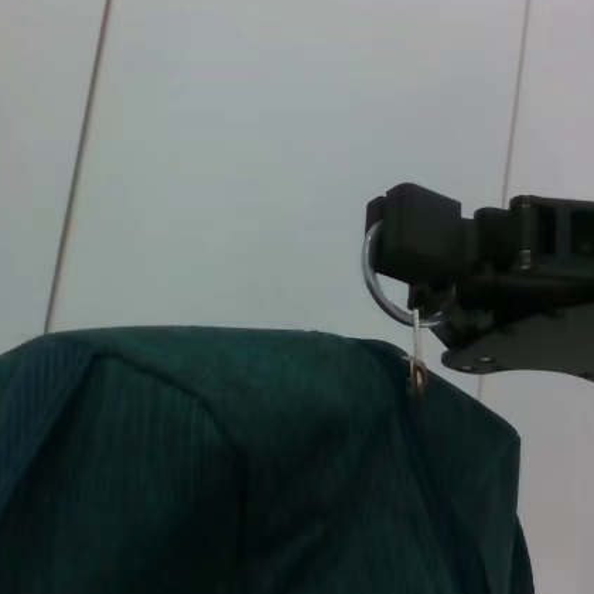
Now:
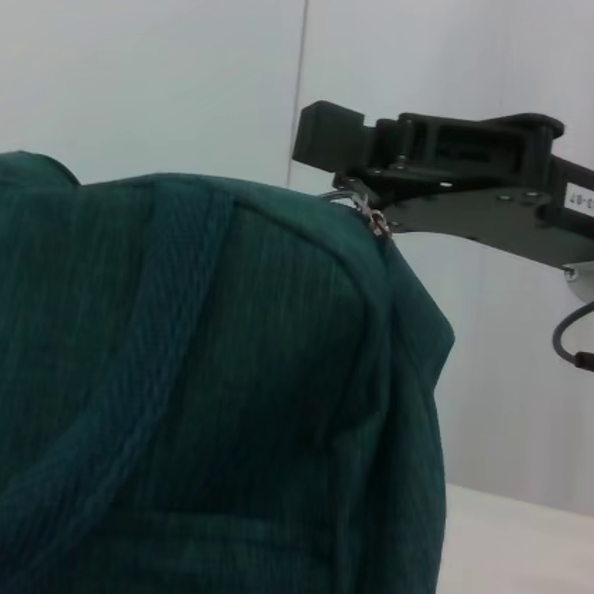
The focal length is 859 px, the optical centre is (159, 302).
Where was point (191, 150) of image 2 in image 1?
[377, 318]
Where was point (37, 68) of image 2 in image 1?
[224, 234]
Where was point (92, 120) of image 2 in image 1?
[275, 285]
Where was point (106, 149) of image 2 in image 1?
[288, 314]
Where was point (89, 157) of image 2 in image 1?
[270, 322]
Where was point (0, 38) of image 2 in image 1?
[190, 206]
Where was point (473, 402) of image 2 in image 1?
out of view
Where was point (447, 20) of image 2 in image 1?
out of view
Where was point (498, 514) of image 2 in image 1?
out of view
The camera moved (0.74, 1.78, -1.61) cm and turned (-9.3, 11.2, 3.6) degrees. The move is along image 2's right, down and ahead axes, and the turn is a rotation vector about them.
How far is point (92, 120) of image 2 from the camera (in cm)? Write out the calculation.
Match in image 1: (275, 285)
Lens distortion: small
With the camera's turn undone = (275, 285) rotated by (9.3, -11.2, -3.6) degrees = (101, 142)
Parallax in y = 142 - 120 = 22 px
Pixels from centre = 142 - 302 = -160 px
Depth = (focal length · move down - pixels from centre · move ahead) / parallax = (859 · 1.78 - (-160) · (-1.61)) / 22 = (1529.02 - 257.6) / 22 = 1271.42 / 22 = 57.8 cm
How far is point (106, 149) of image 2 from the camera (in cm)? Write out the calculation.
Match in image 1: (288, 314)
Lens distortion: small
With the camera's turn undone = (288, 314) rotated by (9.3, -11.2, -3.6) degrees = (115, 171)
Parallax in y = 171 - 149 = 22 px
Pixels from centre = 171 - 302 = -131 px
Depth = (focal length · move down - pixels from centre · move ahead) / parallax = (859 · 1.78 - (-131) · (-1.61)) / 22 = (1529.02 - 210.91) / 22 = 1318.11 / 22 = 59.9 cm
